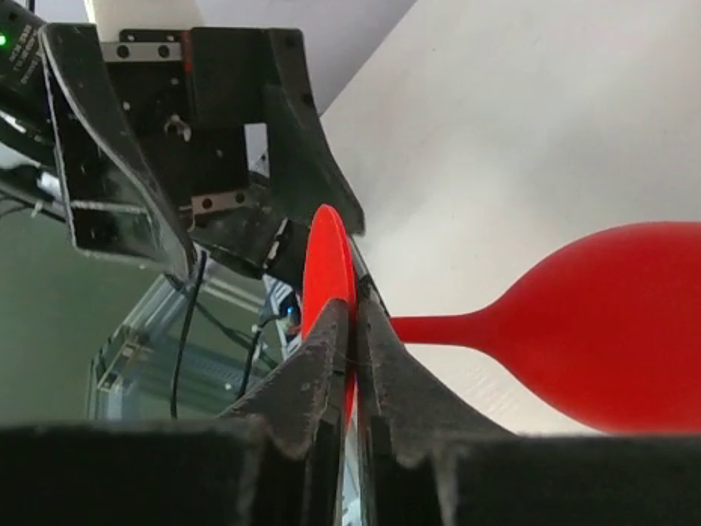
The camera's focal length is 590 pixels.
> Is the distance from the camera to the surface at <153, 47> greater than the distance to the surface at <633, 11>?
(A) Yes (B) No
(B) No
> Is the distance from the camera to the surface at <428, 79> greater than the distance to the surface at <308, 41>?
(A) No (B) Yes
(A) No
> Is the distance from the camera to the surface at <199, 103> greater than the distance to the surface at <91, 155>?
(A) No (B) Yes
(B) Yes
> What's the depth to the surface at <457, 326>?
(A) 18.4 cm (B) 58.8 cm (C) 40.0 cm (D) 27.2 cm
(A) 18.4 cm
